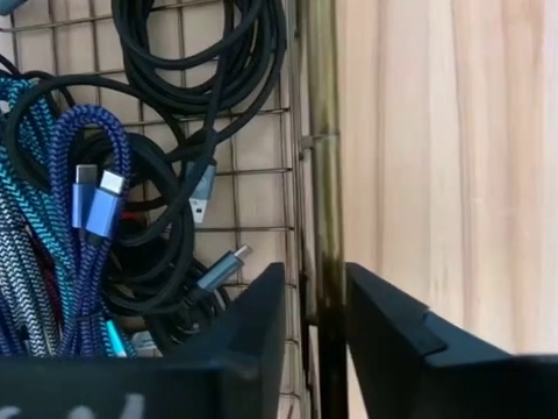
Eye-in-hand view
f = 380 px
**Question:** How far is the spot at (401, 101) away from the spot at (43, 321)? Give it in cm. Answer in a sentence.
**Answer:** Measured in 3D, the distance from the spot at (401, 101) to the spot at (43, 321) is 19.4 centimetres.

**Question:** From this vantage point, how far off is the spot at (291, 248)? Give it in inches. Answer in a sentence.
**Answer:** The spot at (291, 248) has a depth from the camera of 7.5 inches.

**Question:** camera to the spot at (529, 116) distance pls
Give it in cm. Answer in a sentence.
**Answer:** The camera sees the spot at (529, 116) at a depth of 16.6 centimetres.

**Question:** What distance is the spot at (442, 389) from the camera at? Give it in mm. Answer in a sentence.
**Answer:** Measured from the camera, the spot at (442, 389) is 55 millimetres away.

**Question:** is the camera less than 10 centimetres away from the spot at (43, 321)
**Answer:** nope

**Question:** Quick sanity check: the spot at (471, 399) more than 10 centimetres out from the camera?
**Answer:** nope

